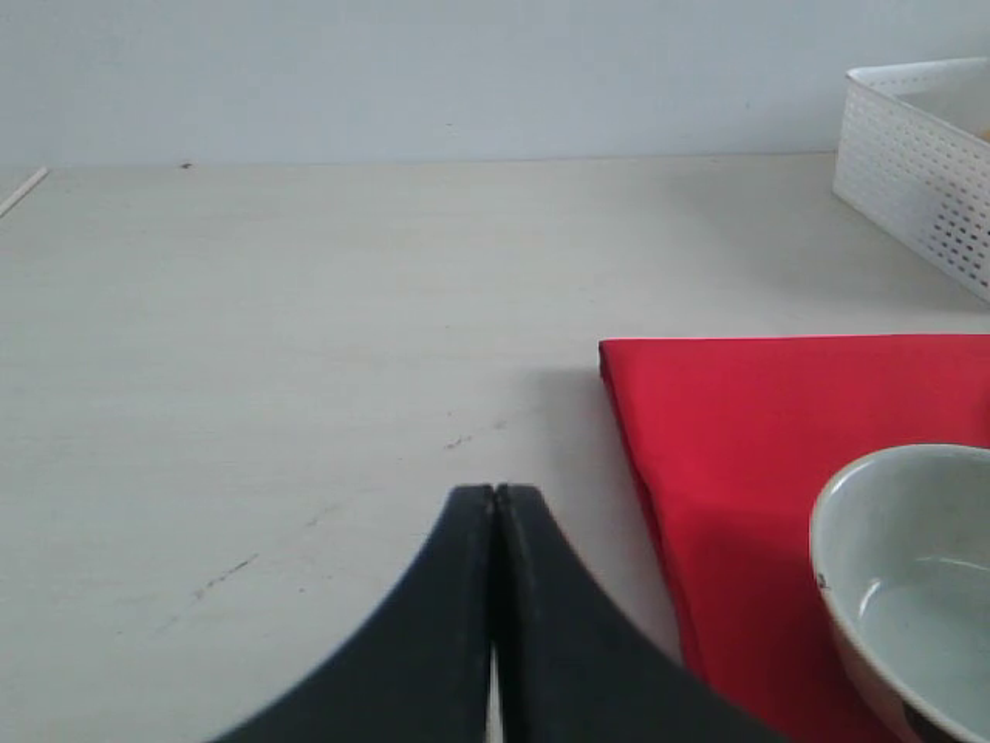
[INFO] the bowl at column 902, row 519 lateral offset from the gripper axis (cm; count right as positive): 15
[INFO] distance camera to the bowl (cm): 28
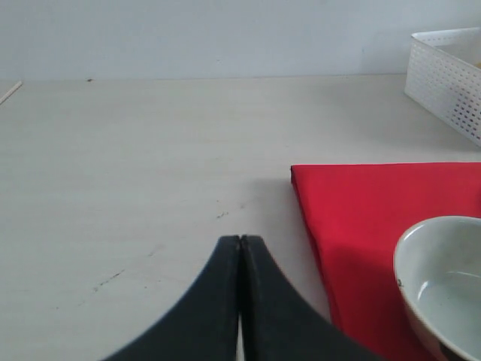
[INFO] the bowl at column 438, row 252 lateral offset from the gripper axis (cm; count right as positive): 15
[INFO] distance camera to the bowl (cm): 28
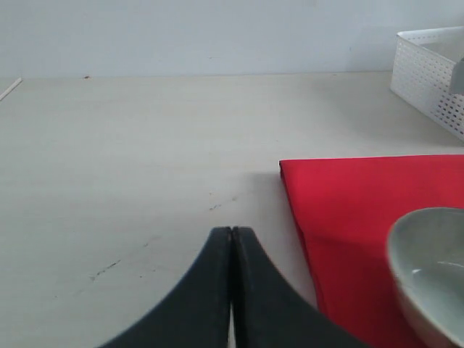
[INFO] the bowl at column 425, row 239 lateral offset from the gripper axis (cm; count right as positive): 15
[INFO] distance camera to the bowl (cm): 28
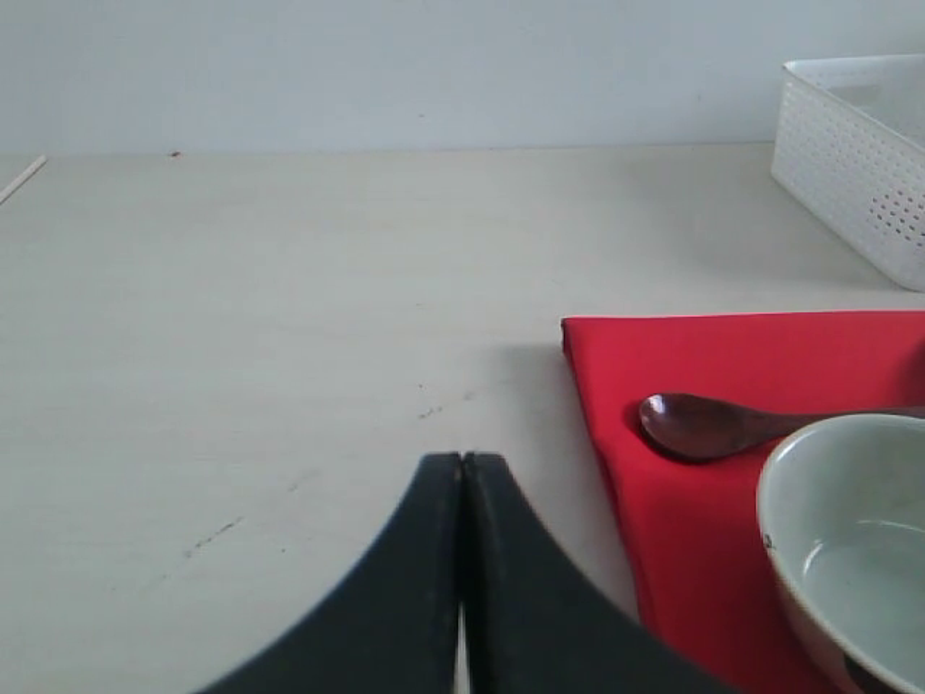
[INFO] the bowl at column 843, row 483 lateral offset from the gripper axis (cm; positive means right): 15
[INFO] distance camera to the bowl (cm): 29
